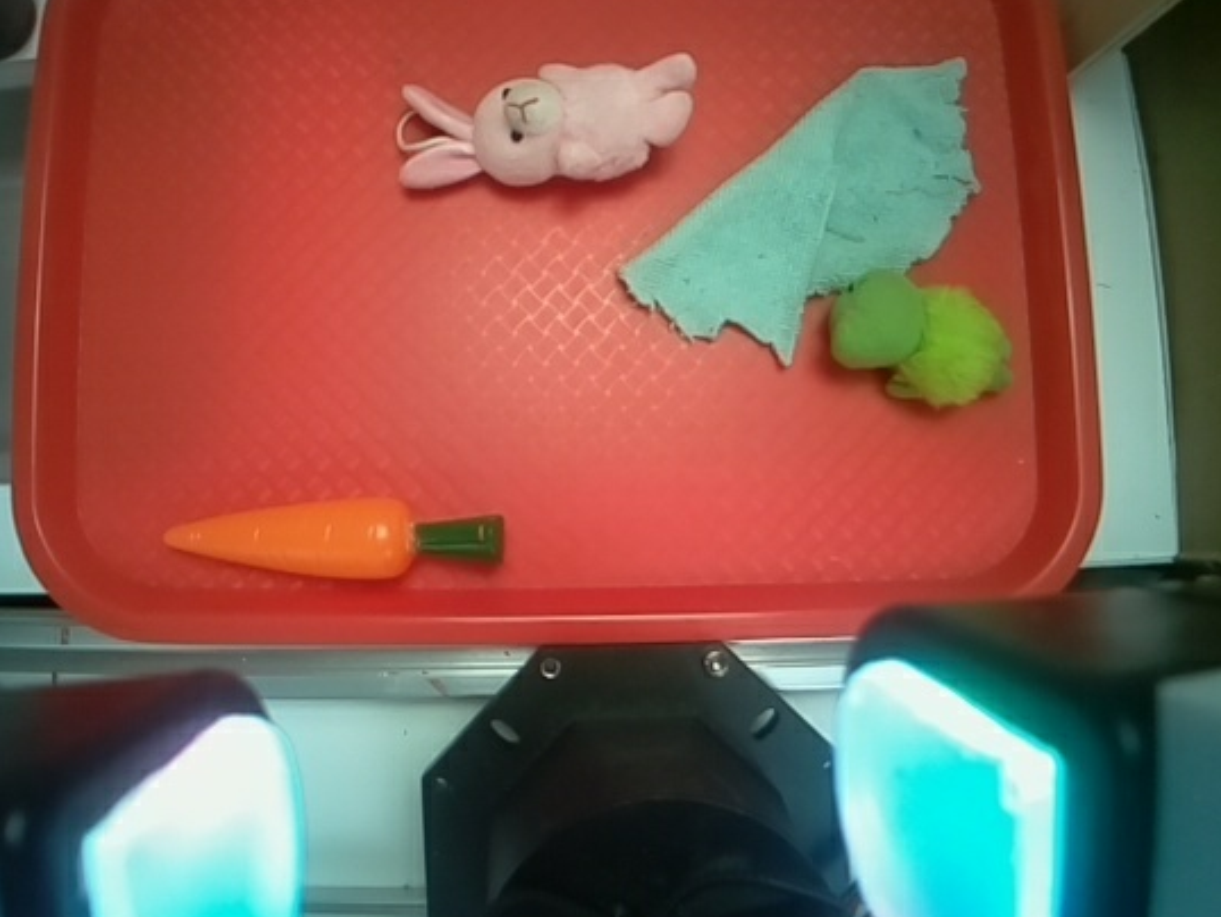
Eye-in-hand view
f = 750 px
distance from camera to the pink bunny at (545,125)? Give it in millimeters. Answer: About 261 millimeters.
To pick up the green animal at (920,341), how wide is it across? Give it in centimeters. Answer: About 4.2 centimeters.
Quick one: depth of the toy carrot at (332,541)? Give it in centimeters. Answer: About 26.3 centimeters.
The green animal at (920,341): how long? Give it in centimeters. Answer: About 6.8 centimeters.
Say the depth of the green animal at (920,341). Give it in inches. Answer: About 10.3 inches.
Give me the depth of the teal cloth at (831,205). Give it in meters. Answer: About 0.291 meters.
